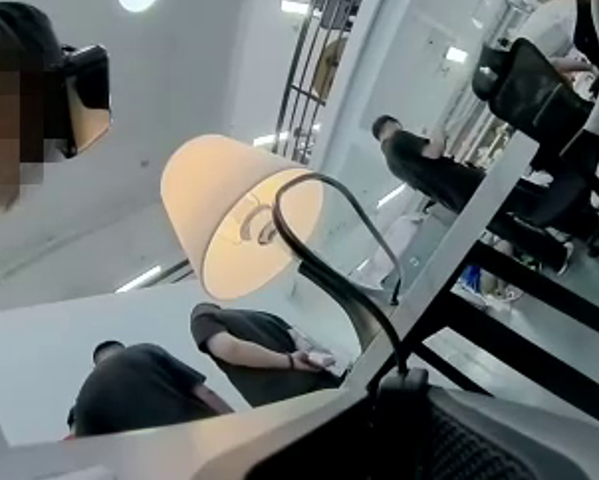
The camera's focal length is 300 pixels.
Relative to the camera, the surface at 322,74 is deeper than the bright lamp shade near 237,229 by 3.34 m.
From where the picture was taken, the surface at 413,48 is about 3.06 m away.
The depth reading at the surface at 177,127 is 5.01 m.
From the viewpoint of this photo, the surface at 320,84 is 3.84 m away.
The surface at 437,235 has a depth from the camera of 0.62 m.
